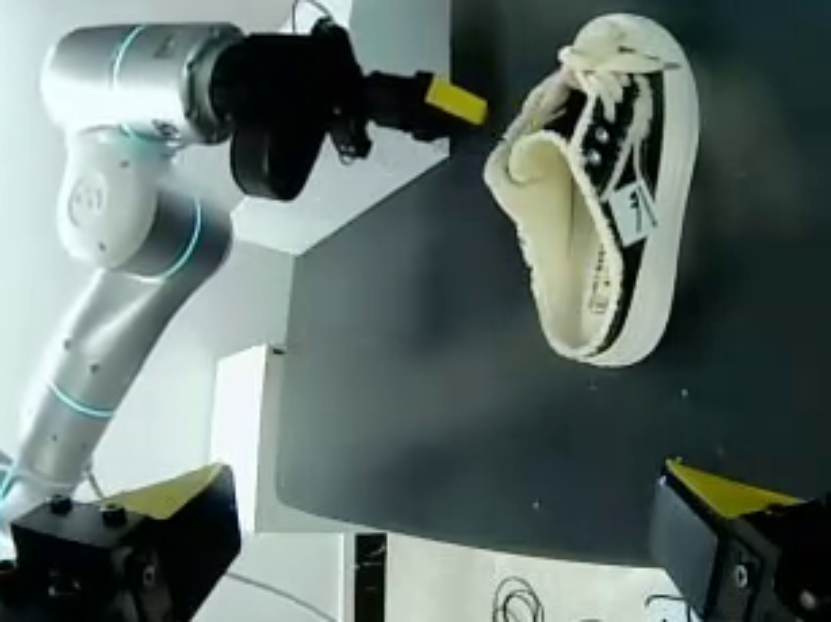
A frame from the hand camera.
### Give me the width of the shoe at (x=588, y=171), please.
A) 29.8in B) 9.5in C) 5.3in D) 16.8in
C

